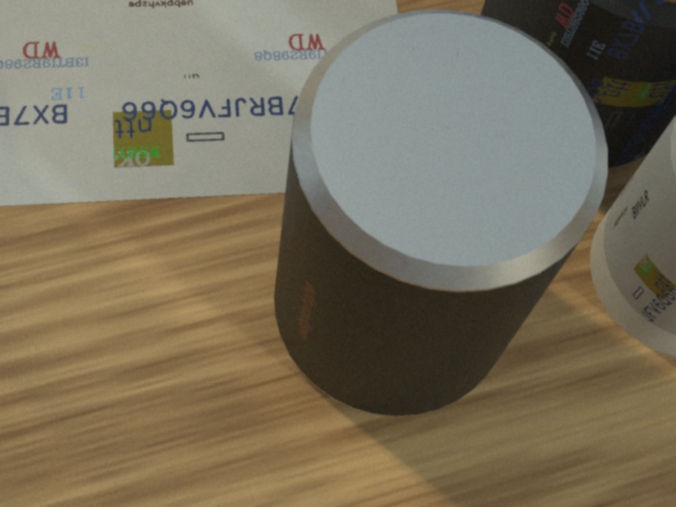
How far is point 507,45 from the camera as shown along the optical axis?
0.894 feet

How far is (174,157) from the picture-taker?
1.233 feet

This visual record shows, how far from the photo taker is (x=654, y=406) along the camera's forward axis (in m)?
0.36

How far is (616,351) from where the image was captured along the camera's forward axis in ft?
1.19

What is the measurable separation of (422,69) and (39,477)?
163mm

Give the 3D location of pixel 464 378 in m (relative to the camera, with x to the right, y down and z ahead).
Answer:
(0.035, 0.035, 0.320)

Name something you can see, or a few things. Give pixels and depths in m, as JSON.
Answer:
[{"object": "can", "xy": [429, 205], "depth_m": 0.253}]

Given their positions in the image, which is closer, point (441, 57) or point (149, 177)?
point (441, 57)

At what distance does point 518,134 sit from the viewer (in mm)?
263

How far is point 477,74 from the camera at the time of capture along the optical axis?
0.881 feet

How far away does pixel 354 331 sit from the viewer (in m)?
0.29

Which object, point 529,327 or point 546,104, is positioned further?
point 529,327

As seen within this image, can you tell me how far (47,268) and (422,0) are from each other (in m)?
0.16

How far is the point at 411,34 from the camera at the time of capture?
0.890 feet

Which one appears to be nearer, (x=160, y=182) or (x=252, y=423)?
(x=252, y=423)

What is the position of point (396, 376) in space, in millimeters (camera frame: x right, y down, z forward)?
(16, 33, 308)

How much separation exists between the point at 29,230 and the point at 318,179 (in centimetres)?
14.2

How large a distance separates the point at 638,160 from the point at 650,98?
5.3 cm
